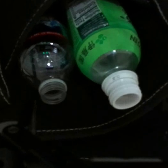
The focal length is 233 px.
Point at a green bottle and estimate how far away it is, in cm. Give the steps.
Position in the image: (107, 35)
Endpoints: (75, 57), (140, 45)
Size in pixels = sqrt((140 - 75)^2 + (57 - 45)^2) = 66 px
Physical size ≈ 6.1 cm
Depth = focal length * physical size / size in pixels = 233 * 6.1 / 66 = 21.5 cm
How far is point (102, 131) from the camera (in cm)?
22.9
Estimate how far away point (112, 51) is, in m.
0.204
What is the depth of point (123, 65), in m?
0.205
